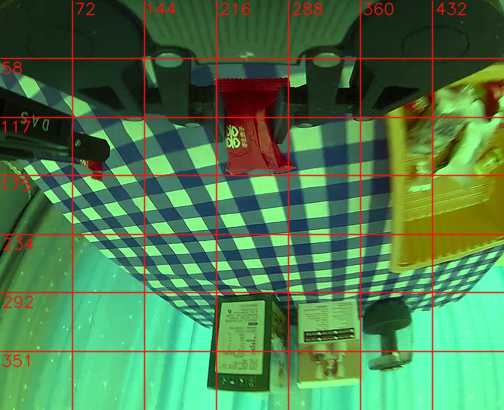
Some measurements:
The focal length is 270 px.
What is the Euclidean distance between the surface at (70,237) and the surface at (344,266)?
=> I get 119.2 centimeters.
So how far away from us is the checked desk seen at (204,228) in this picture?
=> The camera is 38.2 centimeters from the checked desk seen at (204,228).
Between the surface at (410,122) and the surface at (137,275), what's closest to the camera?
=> The surface at (410,122) is the nearer one.
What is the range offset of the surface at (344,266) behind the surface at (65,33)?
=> I'd say 39.3 centimeters.
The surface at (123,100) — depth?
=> I'd say 7.7 centimeters.
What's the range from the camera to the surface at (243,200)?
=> Around 33.5 centimeters.
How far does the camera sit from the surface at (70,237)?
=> About 105.8 centimeters from the camera.
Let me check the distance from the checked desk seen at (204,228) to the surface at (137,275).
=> It's about 24.1 centimeters.
